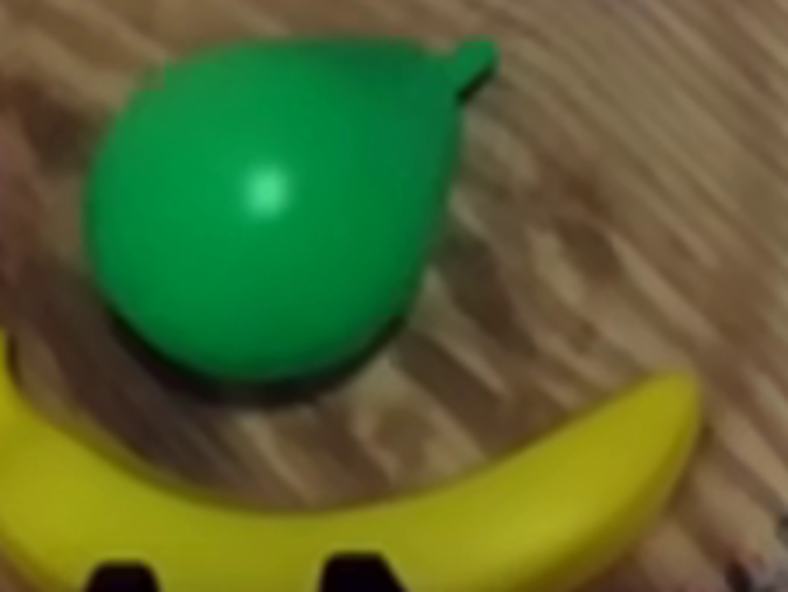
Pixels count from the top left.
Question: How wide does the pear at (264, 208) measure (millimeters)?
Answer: around 69 millimeters

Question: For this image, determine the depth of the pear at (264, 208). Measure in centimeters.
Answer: around 23.9 centimeters

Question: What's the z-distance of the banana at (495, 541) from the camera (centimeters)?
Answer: around 25.1 centimeters

